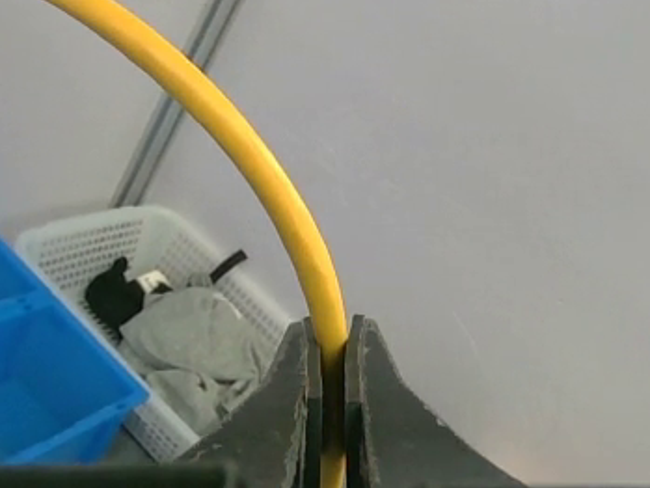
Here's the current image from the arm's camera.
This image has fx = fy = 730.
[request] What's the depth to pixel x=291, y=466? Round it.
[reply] 3 in
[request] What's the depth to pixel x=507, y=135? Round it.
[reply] 30 in
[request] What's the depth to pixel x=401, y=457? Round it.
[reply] 3 in
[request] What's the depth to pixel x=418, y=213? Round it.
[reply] 33 in
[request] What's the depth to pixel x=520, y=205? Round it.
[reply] 30 in
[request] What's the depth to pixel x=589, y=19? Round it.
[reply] 28 in
